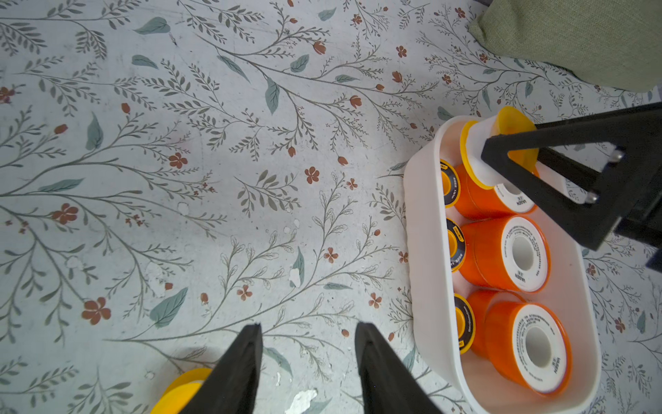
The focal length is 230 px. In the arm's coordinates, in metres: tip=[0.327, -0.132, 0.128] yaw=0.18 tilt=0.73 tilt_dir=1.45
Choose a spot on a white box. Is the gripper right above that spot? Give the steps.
White box: at (424, 258)
Going straight down, the gripper lands at: (281, 295)
Offset right in the image ≈ 0.127 m
Offset up in the image ≈ 0.031 m
Image right, in the arm's axes = (cos(yaw), sin(yaw)) = (cos(0.18), sin(0.18)) = (0.984, 0.179)
Image up, in the arm's axes = (-sin(yaw), cos(yaw)) = (-0.179, 0.984)
Move = offset right × image right + offset up × image up = 0.127 × (0.984, 0.179) + 0.031 × (-0.179, 0.984) = (0.119, 0.053) m
New position = tip + move = (0.327, -0.132) + (0.119, 0.053) = (0.446, -0.079) m
Length of the move = √(0.119² + 0.053²) = 0.130 m
Lined up (within 0.02 m)? 0.130 ≥ 0.02, so no
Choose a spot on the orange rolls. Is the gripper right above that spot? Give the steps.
Orange rolls: at (523, 255)
Going straight down, the gripper lands at: (281, 295)
Offset right in the image ≈ 0.231 m
Offset up in the image ≈ 0.033 m
Image right, in the arm's axes = (cos(yaw), sin(yaw)) = (cos(0.18), sin(0.18)) = (0.984, 0.179)
Image up, in the arm's axes = (-sin(yaw), cos(yaw)) = (-0.179, 0.984)
Move = offset right × image right + offset up × image up = 0.231 × (0.984, 0.179) + 0.033 × (-0.179, 0.984) = (0.221, 0.074) m
New position = tip + move = (0.327, -0.132) + (0.221, 0.074) = (0.548, -0.058) m
Length of the move = √(0.221² + 0.074²) = 0.233 m
Lined up (within 0.02 m)? 0.233 ≥ 0.02, so no
